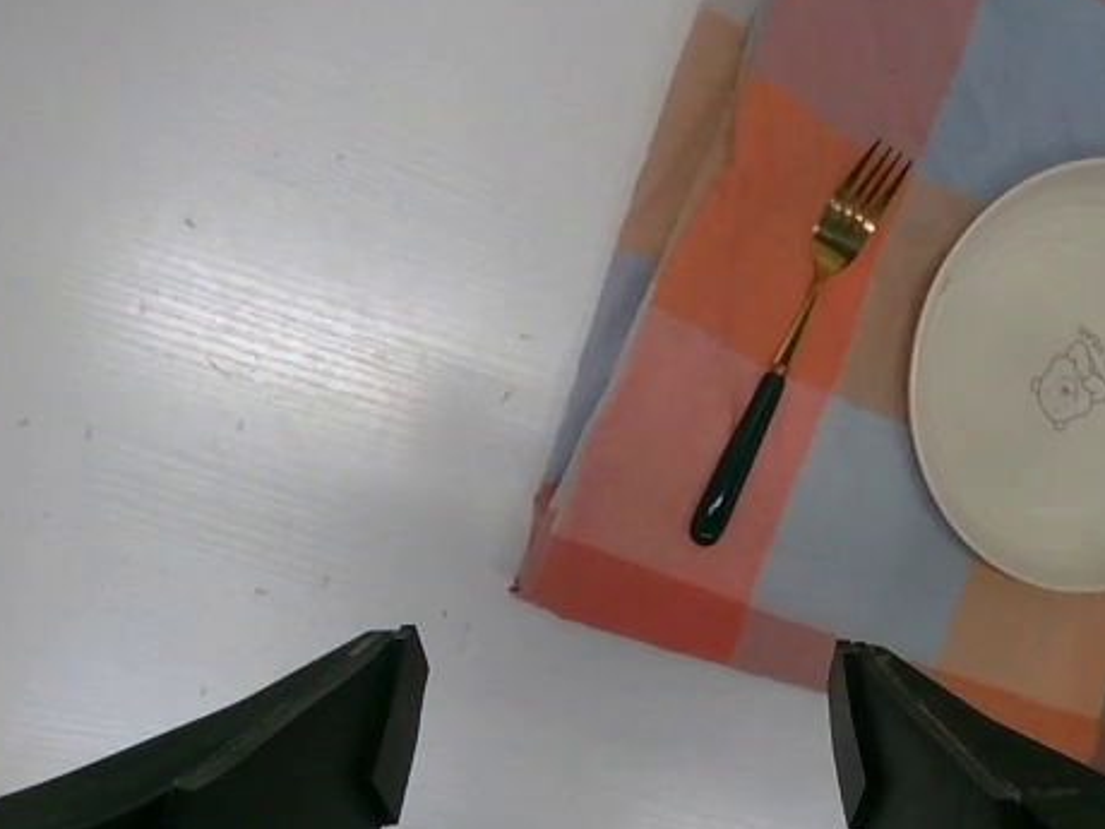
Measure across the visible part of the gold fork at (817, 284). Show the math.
Actual size ≈ 19.0 cm
Edges: (689, 534), (888, 147)
Size in pixels = √((888 − 689)² + (534 − 147)²) = 435 px
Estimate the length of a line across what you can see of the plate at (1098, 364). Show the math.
Actual size ≈ 19.9 cm
Edges: (1097, 159), (1097, 589)
Size in pixels = 589 − 159 = 430 px
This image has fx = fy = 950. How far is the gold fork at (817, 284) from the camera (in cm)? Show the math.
Depth = focal length × actual size ÷ size in pixels = 950 × 19.0 ÷ 435 = 41.5 cm
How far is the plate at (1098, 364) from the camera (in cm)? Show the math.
Depth = focal length × actual size ÷ size in pixels = 950 × 19.9 ÷ 430 = 44.0 cm
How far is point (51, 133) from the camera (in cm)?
35.4
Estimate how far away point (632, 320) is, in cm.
40.6
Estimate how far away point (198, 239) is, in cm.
37.0
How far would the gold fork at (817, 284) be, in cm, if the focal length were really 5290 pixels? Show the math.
Depth = focal length × actual size ÷ size in pixels = 5290 × 19.0 ÷ 435 = 231.1 cm
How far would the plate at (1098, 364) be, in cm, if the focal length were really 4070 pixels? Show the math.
Depth = focal length × actual size ÷ size in pixels = 4070 × 19.9 ÷ 430 = 188.4 cm
